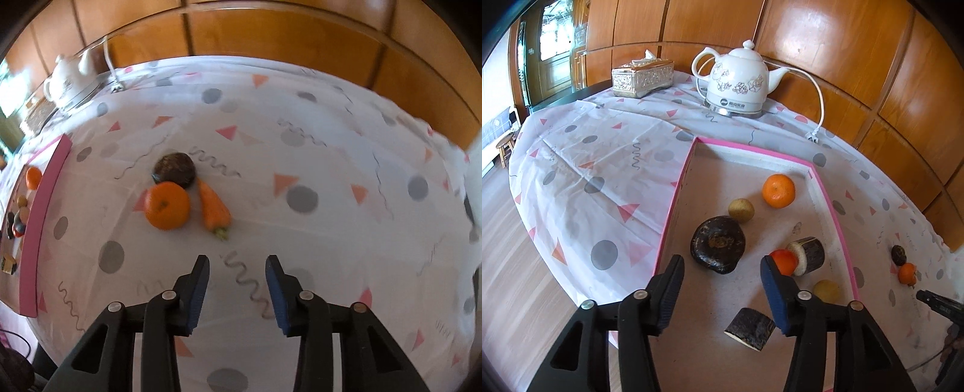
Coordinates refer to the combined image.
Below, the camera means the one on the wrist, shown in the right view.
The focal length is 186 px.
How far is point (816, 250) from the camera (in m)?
0.152
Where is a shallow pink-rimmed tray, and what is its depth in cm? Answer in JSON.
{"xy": [674, 204], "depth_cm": 17.1}
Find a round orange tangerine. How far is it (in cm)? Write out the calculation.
Pixel: (778, 191)
Edges: (766, 178), (790, 203)
Apparent span = √((790 − 766)² + (203 − 178)²) = 35 px
Real span ≈ 4.0 cm
Depth = focal length × real span ÷ apparent span = 186 × 4.0 ÷ 35 = 21.3 cm
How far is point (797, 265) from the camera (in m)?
0.154
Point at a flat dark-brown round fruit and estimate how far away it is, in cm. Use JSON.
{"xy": [718, 245], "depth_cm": 15.0}
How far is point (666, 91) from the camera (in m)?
0.445
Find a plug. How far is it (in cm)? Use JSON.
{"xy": [812, 135], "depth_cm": 36.6}
